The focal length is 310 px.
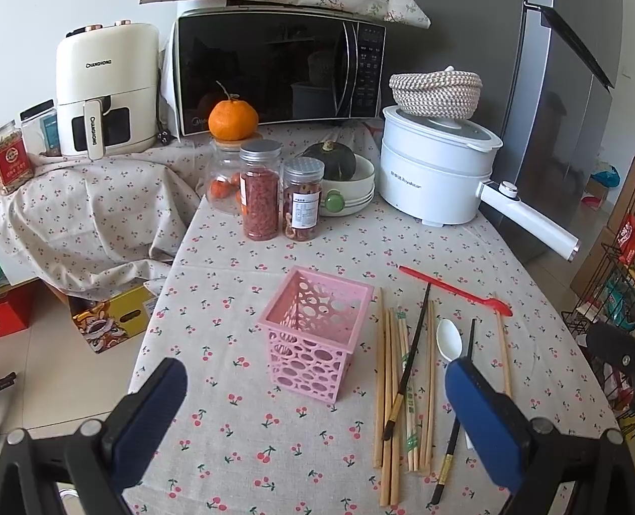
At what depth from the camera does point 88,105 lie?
0.385m

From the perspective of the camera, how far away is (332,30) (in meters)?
0.511

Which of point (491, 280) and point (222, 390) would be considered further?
point (491, 280)

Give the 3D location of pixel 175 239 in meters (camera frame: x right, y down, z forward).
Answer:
(-0.304, -0.041, 0.615)

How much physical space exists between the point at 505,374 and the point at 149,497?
39.7 cm

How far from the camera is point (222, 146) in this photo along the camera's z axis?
473 mm

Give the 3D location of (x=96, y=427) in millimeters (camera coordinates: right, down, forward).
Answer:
(-61, 46, 59)

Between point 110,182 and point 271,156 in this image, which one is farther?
point 110,182

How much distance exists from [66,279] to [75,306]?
0.081 m

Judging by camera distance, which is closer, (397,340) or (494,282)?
(397,340)

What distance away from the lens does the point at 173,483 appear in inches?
7.59

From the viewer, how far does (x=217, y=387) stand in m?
0.280

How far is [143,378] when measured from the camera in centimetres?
27.4

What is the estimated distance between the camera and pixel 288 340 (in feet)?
0.775

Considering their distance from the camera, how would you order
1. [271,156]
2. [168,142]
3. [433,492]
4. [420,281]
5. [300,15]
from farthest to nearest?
[168,142], [300,15], [420,281], [271,156], [433,492]

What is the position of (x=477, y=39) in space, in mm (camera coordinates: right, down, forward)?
(375, -521, 519)

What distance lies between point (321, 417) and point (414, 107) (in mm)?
500

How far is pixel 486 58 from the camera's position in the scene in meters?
0.526

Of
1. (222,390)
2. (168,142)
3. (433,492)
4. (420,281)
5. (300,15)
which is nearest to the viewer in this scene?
(433,492)

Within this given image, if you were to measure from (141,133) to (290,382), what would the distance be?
0.569m

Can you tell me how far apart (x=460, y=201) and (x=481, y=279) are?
0.484 ft

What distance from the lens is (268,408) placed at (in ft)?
0.880

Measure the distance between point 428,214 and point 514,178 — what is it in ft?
0.877
